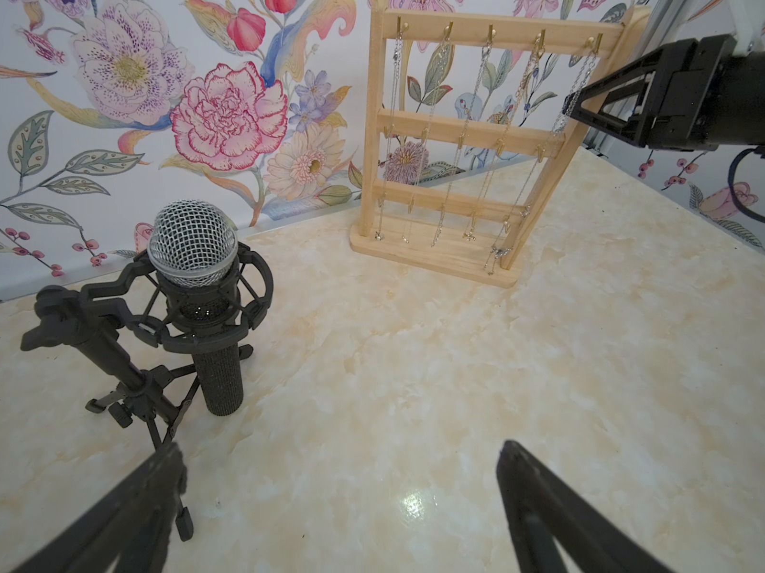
Input: Which sideways direction, right or left, would not bring the gripper nearer to the black tripod located at (80, 321) as the camera sees it?
Output: Right
Input: Turn this photo upside down. Is the gripper then to the left or right of the black tripod located at (80, 321)?
Output: Left
